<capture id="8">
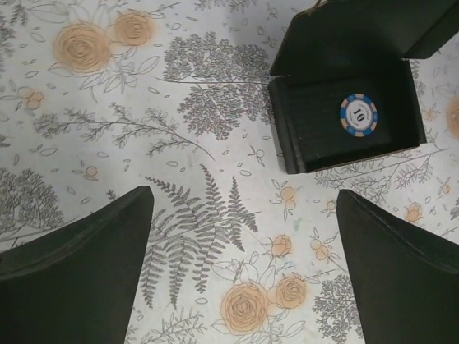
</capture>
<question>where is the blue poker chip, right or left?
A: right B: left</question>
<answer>A: right</answer>
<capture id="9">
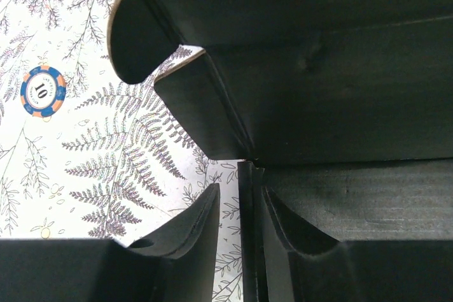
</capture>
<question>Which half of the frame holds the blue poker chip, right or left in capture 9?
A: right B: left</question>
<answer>B: left</answer>
